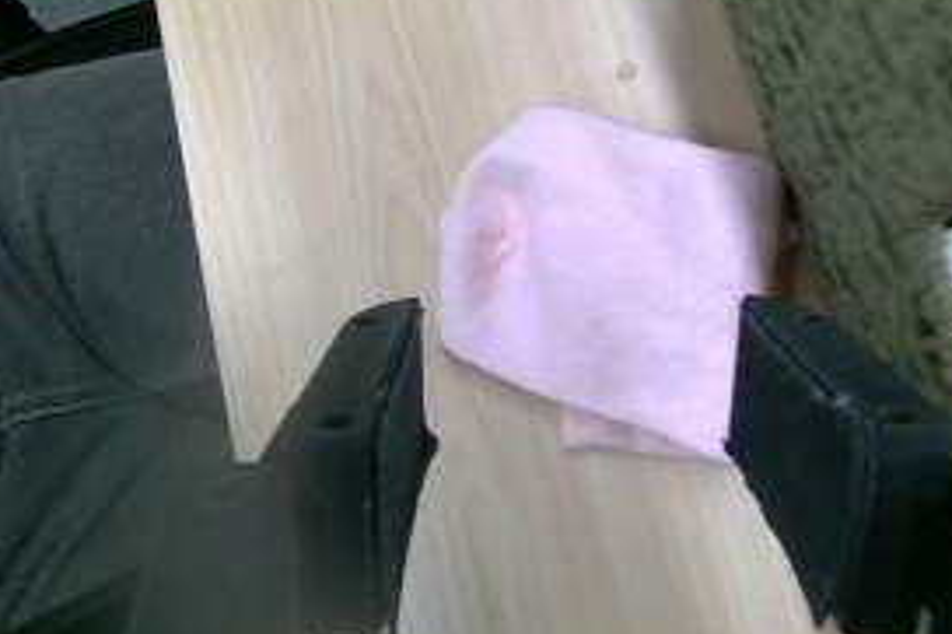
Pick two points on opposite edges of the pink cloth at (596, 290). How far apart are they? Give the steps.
Physical size ≈ 8.4 cm
Opposite edges: (564, 416), (638, 131)
Apparent size = sqrt((638 - 564)^2 + (416 - 131)^2) = 294 px
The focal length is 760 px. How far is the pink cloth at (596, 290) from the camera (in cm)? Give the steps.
Distance from the camera = focal length * physical size / apparent size = 760 * 8.4 / 294 = 21.7 cm
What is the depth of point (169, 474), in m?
0.371
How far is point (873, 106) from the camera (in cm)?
14.3
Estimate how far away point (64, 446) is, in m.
0.344
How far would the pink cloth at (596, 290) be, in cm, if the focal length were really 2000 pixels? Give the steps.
Distance from the camera = focal length * physical size / apparent size = 2000 * 8.4 / 294 = 57.1 cm
